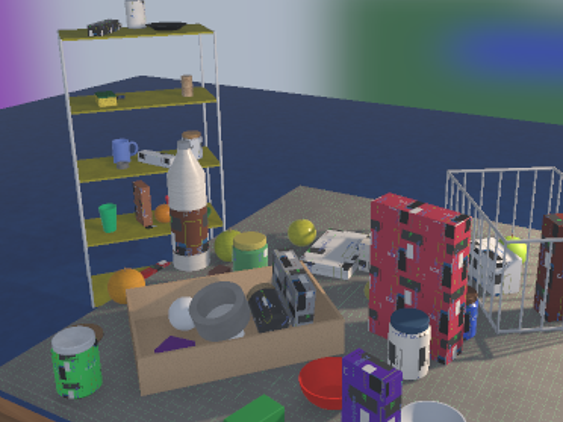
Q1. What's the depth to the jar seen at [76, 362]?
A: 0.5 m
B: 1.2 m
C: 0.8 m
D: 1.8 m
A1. B

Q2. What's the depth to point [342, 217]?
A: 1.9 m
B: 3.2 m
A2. A

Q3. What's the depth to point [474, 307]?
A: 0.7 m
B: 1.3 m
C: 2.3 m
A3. B

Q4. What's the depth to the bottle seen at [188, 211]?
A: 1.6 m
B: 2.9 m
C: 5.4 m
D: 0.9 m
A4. A

